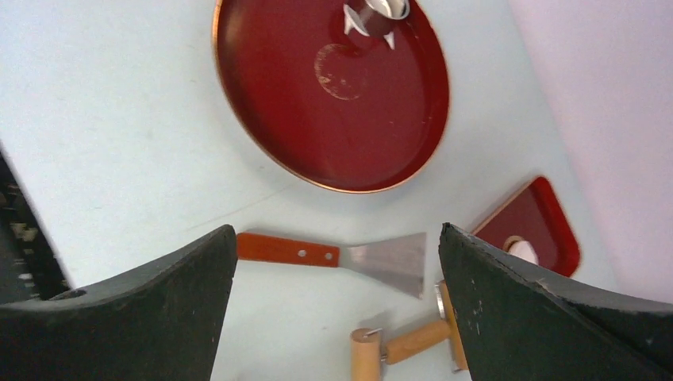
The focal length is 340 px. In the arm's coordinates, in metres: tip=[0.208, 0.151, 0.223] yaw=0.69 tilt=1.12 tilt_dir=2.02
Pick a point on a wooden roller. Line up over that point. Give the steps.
Wooden roller: at (365, 343)
Spot straight below the gripper: (244, 243)
Gap right in the image: about 0.116 m
Gap up in the image: about -0.097 m
Image right, in the arm's axes = (cos(yaw), sin(yaw)) = (cos(0.69), sin(0.69)) = (0.771, 0.637)
Image up, in the arm's axes = (-sin(yaw), cos(yaw)) = (-0.637, 0.771)
Move = gap right * image right + gap up * image up = 0.116 * (0.771, 0.637) + (-0.097) * (-0.637, 0.771) = (0.151, -0.001) m
Target = tip + move = (0.208, 0.151) + (0.151, -0.001) = (0.359, 0.150) m
Length of the move = sqrt(0.151^2 + (-0.001)^2) = 0.151 m
Already lined up (within 0.02 m)? 0.151 >= 0.02, so no
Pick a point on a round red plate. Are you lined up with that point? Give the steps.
Round red plate: at (340, 99)
Spot straight below the gripper: (244, 243)
Gap right in the image: about 0.099 m
Gap up in the image: about 0.169 m
Image right, in the arm's axes = (cos(yaw), sin(yaw)) = (cos(0.69), sin(0.69)) = (0.771, 0.637)
Image up, in the arm's axes = (-sin(yaw), cos(yaw)) = (-0.637, 0.771)
Move = gap right * image right + gap up * image up = 0.099 * (0.771, 0.637) + 0.169 * (-0.637, 0.771) = (-0.031, 0.193) m
Target = tip + move = (0.208, 0.151) + (-0.031, 0.193) = (0.177, 0.344) m
Length of the move = sqrt((-0.031)^2 + 0.193^2) = 0.195 m
Lined up (within 0.02 m)? 0.195 >= 0.02, so no
